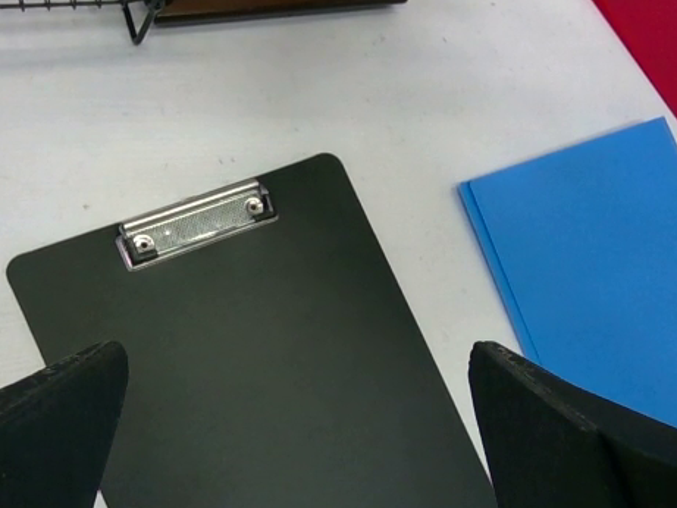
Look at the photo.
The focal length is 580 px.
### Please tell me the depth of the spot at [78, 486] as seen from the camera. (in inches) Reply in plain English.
From the viewpoint of this photo, the spot at [78, 486] is 5 inches away.

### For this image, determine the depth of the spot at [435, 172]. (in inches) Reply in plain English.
From where the picture was taken, the spot at [435, 172] is about 17 inches away.

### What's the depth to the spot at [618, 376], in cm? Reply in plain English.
The spot at [618, 376] appears at a camera distance of 44 centimeters.

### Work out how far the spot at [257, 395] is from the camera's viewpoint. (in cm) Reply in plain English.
Measured from the camera, the spot at [257, 395] is 33 centimeters away.

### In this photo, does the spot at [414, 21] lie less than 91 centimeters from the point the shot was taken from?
Yes

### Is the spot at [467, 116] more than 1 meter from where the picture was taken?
No

